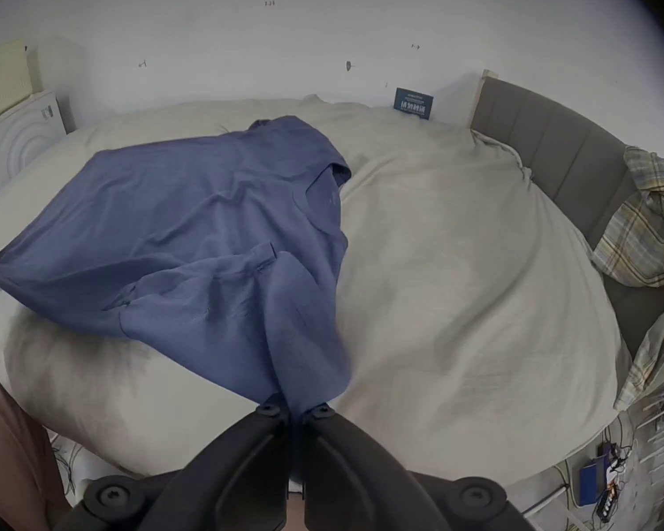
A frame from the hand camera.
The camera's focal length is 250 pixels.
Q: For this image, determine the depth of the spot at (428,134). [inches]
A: Approximately 27.1 inches.
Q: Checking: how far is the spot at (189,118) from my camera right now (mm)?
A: Approximately 634 millimeters.
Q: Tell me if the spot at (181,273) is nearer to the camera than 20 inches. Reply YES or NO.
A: YES.
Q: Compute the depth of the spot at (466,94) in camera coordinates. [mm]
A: Approximately 912 millimeters.
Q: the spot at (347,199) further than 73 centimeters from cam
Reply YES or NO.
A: NO.
